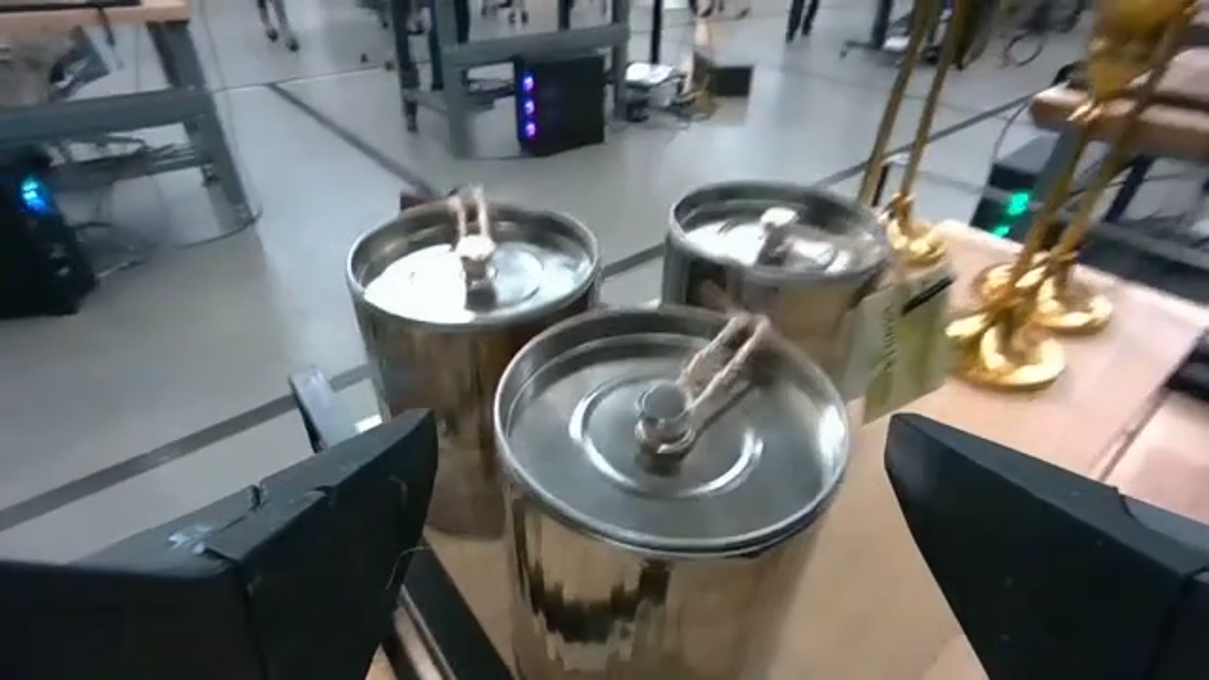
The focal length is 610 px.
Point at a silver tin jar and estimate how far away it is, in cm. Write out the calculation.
Location: (779, 248)
Opposite edges: (666, 259), (862, 299)
Size in pixels = √((862 - 666)² + (299 - 259)²) = 200 px
Actual size ≈ 6.2 cm
Distance = focal length × actual size / size in pixels = 610 × 6.2 / 200 = 18.9 cm
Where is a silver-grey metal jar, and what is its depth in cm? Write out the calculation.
Location: (662, 544)
Opposite edges: (507, 492), (834, 492)
Size in pixels = 834 - 507 = 327 px
Actual size ≈ 6.5 cm
Distance = focal length × actual size / size in pixels = 610 × 6.5 / 327 = 12.1 cm
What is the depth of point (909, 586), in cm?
20.5
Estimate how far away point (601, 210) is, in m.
2.497
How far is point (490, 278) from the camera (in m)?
0.185
